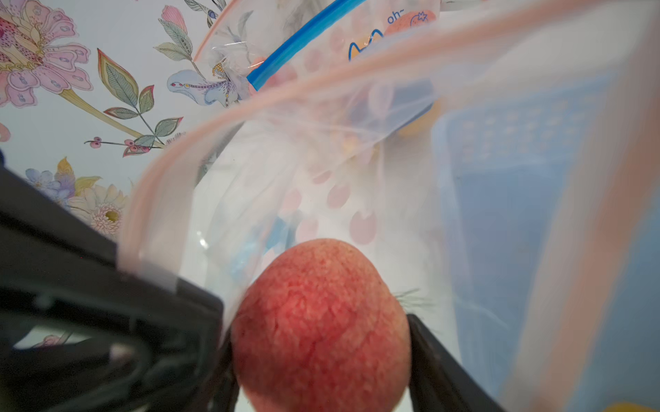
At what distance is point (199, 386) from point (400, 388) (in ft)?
0.19

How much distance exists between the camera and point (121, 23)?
35.2 cm

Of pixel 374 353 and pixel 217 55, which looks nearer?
pixel 374 353

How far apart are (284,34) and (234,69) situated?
0.15 metres

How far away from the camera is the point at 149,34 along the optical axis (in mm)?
381

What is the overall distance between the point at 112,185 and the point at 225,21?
374 millimetres

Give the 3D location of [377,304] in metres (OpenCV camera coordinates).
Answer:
(0.015, 0.030, 0.077)

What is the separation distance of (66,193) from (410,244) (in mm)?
565

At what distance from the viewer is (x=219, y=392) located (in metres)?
0.08

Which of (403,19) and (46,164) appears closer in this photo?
(403,19)

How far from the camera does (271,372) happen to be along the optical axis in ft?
0.23

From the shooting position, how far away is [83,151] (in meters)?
0.38

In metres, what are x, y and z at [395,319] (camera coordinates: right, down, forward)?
(0.021, 0.035, 0.079)

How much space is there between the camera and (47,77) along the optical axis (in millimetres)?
322

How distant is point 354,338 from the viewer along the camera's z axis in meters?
0.07

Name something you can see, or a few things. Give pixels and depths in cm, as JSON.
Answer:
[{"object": "round red-pink peach", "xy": [322, 322], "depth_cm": 7.1}]

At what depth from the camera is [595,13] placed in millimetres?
263
